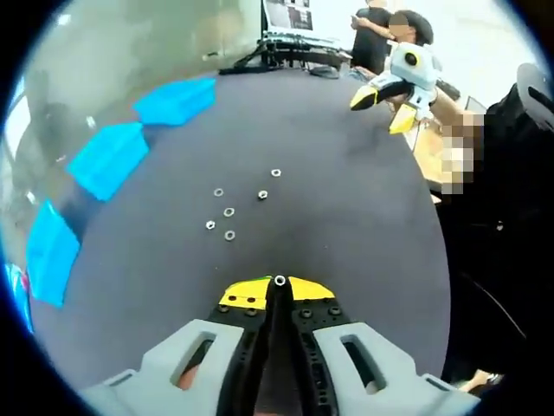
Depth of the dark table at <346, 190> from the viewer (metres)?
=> 0.190 m
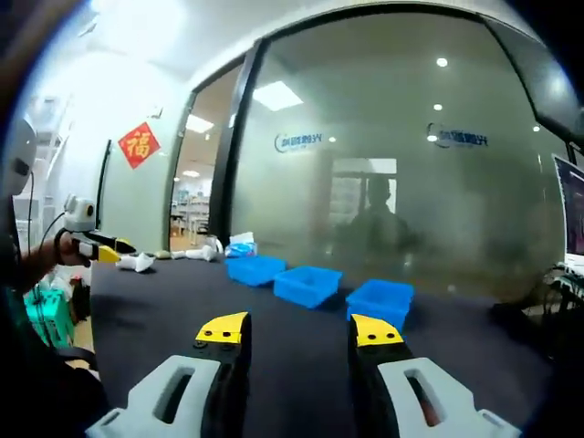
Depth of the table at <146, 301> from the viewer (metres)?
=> 0.277 m
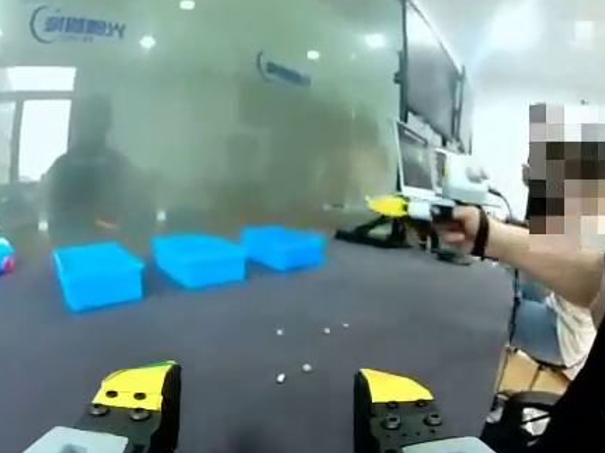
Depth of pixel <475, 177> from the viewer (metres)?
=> 0.376 m
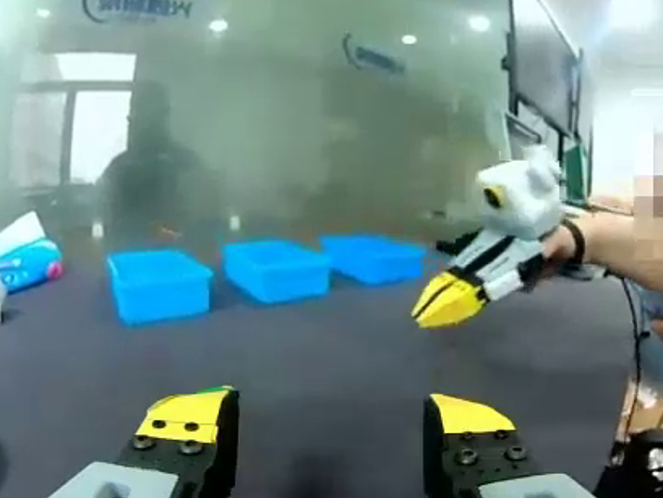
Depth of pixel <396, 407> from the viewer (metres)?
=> 0.239 m
